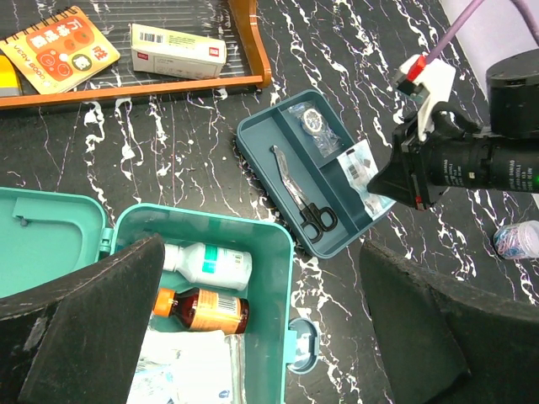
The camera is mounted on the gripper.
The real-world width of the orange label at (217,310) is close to 5 centimetres.
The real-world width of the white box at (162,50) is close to 5 centimetres.
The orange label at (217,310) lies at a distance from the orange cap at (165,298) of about 6 centimetres.
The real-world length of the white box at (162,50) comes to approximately 11 centimetres.
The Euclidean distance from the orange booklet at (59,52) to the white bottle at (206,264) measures 31 centimetres.
